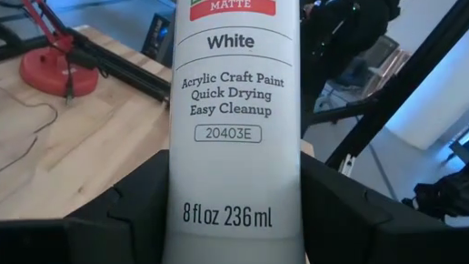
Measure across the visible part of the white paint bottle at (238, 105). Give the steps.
Actual span ~ 4.0 cm
Edge pixels: (171, 105), (298, 105)
Apparent span = 298 - 171 = 127 px
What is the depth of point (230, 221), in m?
0.08
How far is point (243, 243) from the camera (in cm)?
7.5
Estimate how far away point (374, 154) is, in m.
3.34
